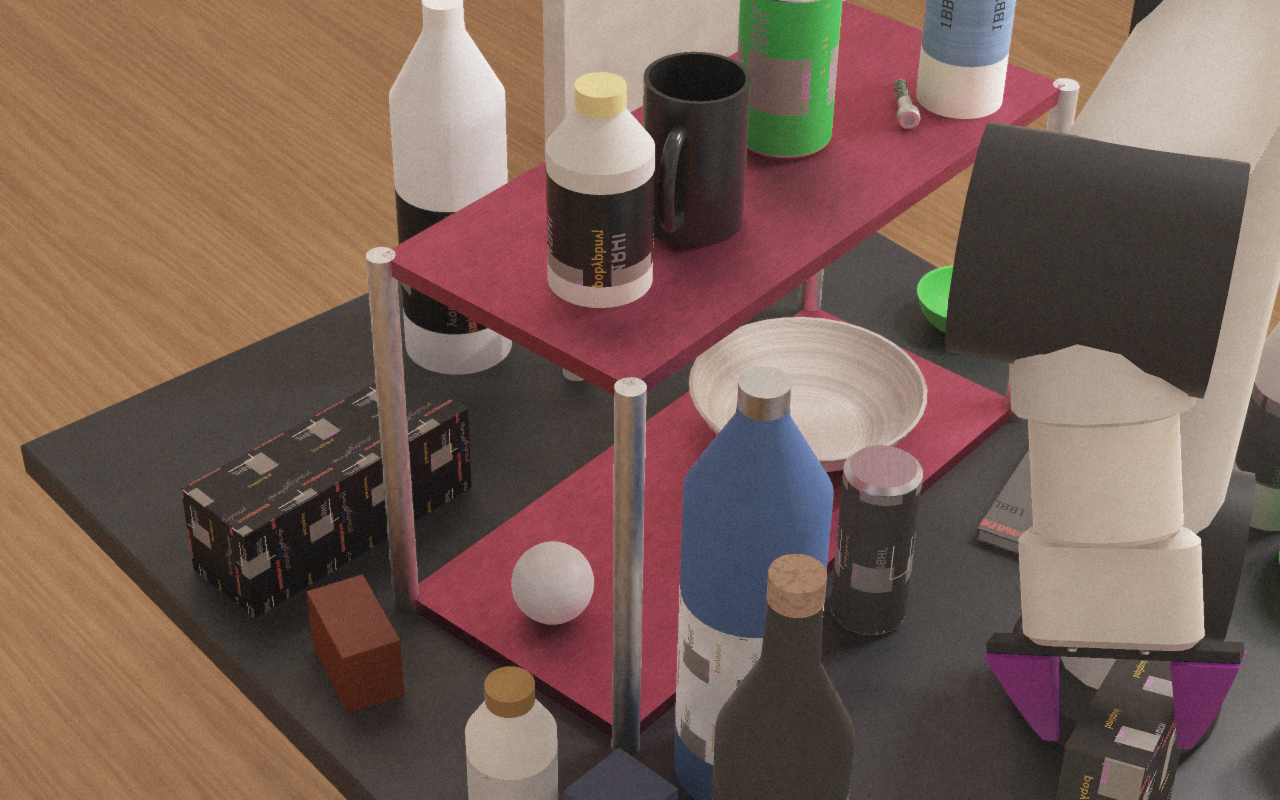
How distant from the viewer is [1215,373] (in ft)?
3.88

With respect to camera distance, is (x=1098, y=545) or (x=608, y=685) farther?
(x=608, y=685)

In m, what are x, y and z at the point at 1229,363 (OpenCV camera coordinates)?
(0.332, -0.021, 1.180)

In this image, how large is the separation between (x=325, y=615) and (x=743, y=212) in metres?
0.39

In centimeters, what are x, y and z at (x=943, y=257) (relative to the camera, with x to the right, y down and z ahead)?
(44.4, -20.9, 307.2)

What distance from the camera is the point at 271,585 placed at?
1.47 metres

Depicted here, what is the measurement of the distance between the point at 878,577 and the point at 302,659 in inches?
15.66

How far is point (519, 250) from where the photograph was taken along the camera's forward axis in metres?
1.31

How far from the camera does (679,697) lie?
4.310ft

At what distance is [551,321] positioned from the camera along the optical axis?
1248mm

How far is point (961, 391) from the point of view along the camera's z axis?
166.9 centimetres

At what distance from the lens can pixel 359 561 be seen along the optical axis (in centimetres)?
151.8

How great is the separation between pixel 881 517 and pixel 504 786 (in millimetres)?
318

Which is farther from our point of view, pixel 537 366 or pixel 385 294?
pixel 537 366

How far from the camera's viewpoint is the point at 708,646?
1.25 meters

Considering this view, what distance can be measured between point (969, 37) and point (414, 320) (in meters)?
0.52
